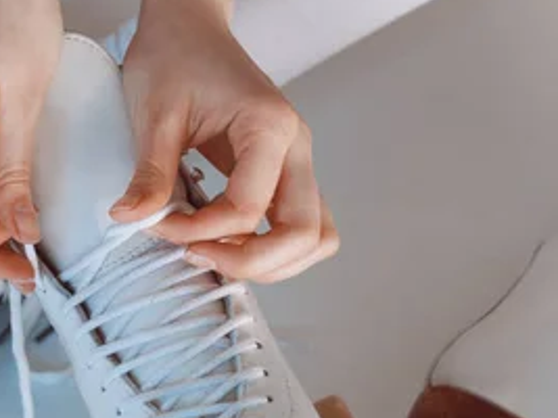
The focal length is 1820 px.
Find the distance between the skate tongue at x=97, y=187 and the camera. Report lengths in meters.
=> 0.784 meters
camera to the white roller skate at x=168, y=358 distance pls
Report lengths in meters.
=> 0.788 meters
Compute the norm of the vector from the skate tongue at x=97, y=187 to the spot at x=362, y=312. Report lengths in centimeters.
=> 22.9 centimeters
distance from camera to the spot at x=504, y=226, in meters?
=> 0.981 meters
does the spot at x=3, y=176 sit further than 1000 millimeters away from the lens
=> no
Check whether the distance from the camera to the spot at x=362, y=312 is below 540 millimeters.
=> no
